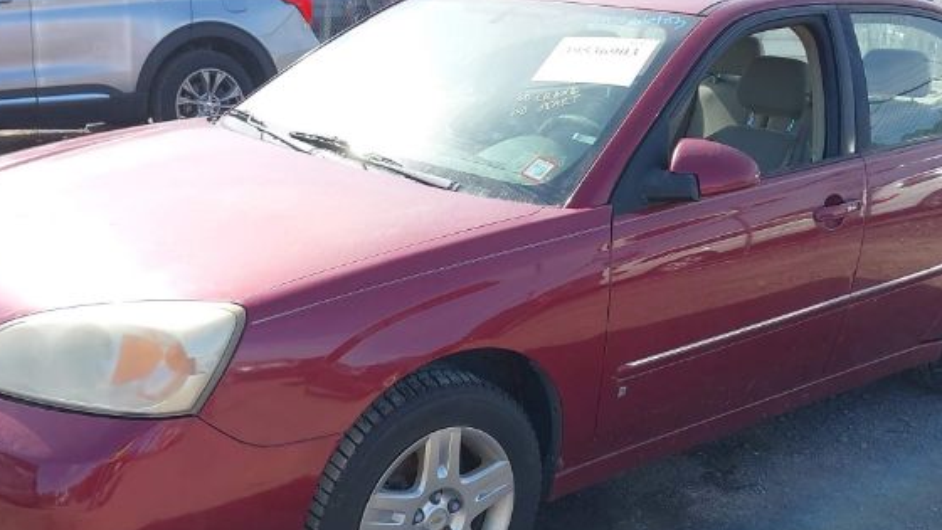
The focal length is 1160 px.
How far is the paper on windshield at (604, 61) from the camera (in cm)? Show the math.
Opposite edges: (532, 80), (661, 41)
Physical span: about 40.6 cm
Apparent span = sqrt((661 - 532)^2 + (80 - 41)^2) = 135 px
Depth = focal length * physical span / apparent span = 1160 * 40.6 / 135 = 348.9 cm
